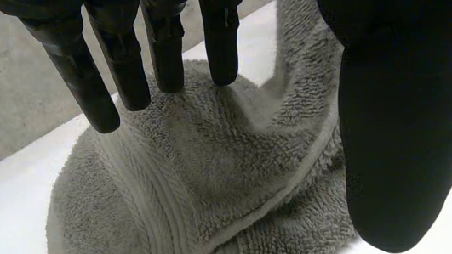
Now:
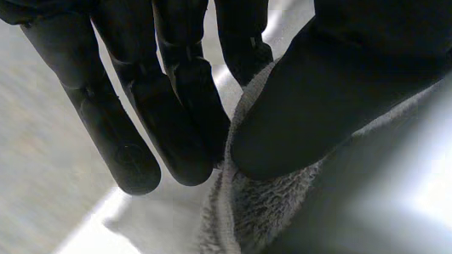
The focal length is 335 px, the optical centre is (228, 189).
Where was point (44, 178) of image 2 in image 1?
out of view
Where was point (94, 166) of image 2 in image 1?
out of view
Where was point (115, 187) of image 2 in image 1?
out of view
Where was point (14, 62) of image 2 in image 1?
out of view
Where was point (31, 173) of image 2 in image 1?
out of view
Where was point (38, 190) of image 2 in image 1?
out of view
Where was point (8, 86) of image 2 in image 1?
out of view
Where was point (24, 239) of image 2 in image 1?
out of view
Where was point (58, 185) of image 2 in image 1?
out of view
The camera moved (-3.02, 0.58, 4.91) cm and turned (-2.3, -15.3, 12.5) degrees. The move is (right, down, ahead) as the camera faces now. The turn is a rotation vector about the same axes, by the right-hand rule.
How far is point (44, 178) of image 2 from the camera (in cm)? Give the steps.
Same point in image 1: out of view, so can't triangulate
Depth by eye ≈ 57.5 cm
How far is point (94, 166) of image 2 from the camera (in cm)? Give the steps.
Same point in image 1: out of view, so can't triangulate
Depth by eye ≈ 60.4 cm
